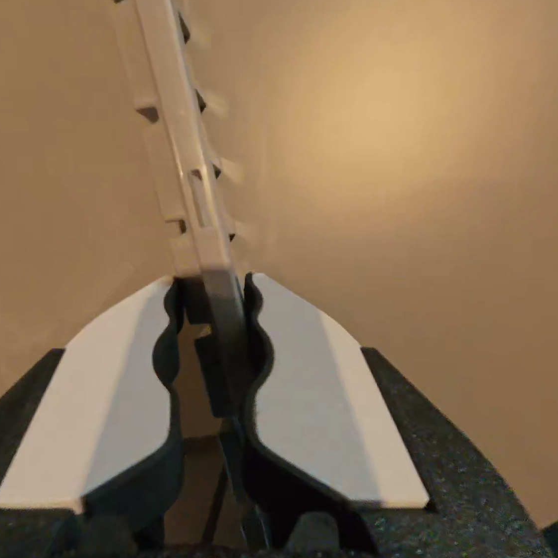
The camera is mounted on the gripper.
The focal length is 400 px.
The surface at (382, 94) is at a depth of 20.0 cm.
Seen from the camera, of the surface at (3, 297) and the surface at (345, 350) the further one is the surface at (3, 297).
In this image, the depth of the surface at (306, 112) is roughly 20.2 cm.
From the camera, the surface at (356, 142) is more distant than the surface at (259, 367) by 10.0 cm.
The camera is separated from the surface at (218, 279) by 11.4 cm.
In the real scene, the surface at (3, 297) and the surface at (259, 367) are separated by 19.2 cm, point to point.
